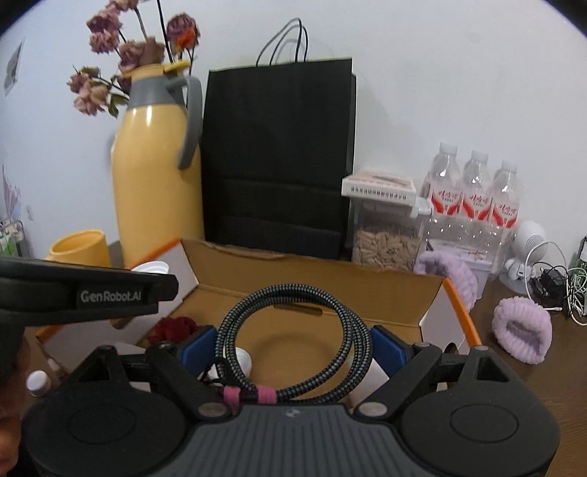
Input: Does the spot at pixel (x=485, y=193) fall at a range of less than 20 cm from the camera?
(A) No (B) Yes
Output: A
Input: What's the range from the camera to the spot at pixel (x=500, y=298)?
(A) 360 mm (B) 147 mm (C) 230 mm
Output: A
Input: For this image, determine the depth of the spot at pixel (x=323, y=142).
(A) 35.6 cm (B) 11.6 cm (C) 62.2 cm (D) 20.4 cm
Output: A
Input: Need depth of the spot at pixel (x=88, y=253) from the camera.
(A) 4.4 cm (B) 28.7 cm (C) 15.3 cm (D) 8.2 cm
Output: B
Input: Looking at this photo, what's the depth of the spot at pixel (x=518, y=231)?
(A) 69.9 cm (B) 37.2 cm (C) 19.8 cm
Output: B
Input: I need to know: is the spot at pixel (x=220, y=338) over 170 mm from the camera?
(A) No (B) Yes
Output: A
